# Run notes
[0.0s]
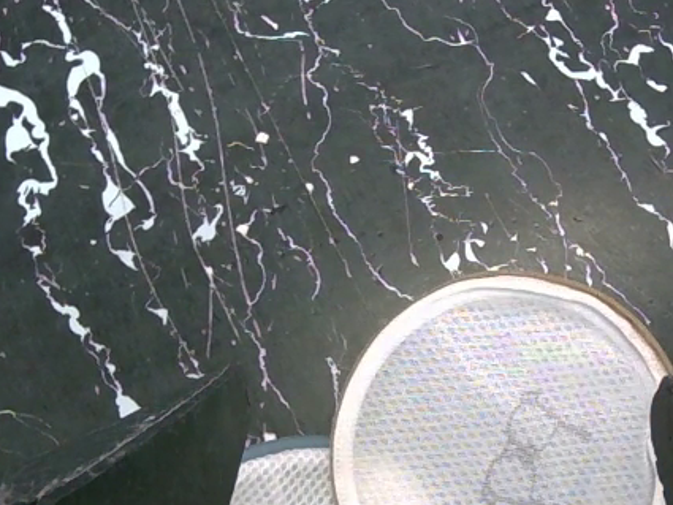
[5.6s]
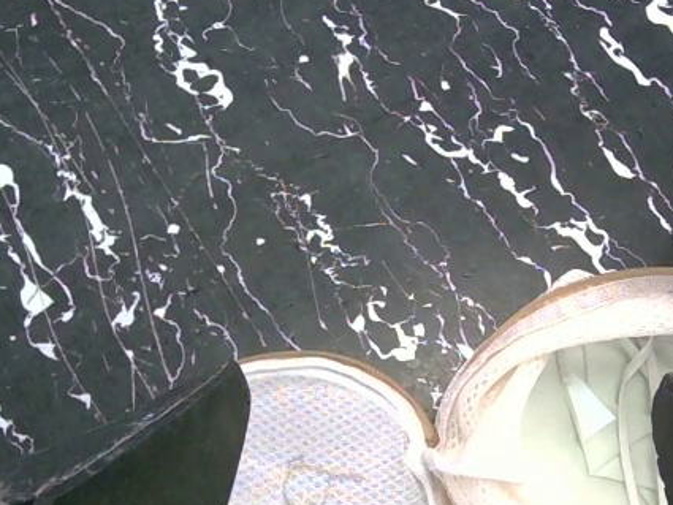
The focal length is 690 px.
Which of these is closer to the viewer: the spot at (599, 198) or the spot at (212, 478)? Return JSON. {"estimate": "spot at (212, 478)"}
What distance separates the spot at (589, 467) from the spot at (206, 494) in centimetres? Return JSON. {"estimate_cm": 25.5}
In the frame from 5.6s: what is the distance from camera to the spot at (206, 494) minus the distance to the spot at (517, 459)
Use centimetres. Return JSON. {"estimate_cm": -14.6}
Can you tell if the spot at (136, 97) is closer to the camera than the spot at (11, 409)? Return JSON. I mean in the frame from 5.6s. {"estimate": false}
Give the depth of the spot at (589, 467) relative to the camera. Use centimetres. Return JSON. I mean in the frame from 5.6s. {"estimate_cm": 32.5}
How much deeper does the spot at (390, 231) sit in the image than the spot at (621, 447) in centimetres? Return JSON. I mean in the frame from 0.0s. {"estimate_cm": 6.2}
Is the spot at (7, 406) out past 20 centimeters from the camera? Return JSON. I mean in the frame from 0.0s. {"estimate": true}
